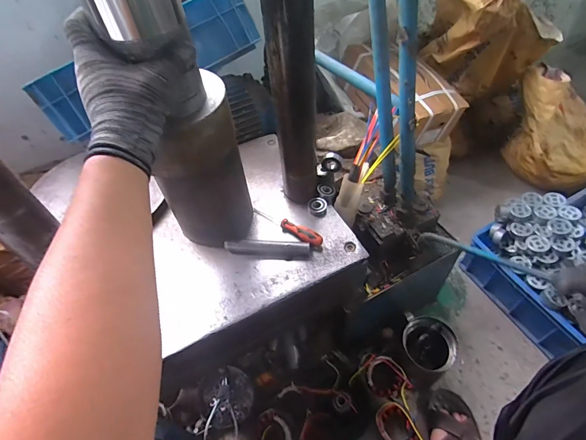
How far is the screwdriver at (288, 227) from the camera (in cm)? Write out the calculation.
Edge pixels: (253, 209), (322, 243)
True span across the view ≈ 13.6 cm
Span in the image = √((322 − 253)² + (243 − 209)²) = 77 px
Focal length ≈ 350 px
Distance = focal length × true span / span in the image = 350 × 13.6 / 77 = 61.8 cm
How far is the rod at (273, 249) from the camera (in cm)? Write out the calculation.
Edge pixels: (224, 247), (311, 252)
True span across the view ≈ 14.5 cm
Span in the image = √((311 − 224)² + (252 − 247)²) = 87 px
Distance = focal length × true span / span in the image = 350 × 14.5 / 87 = 58.3 cm
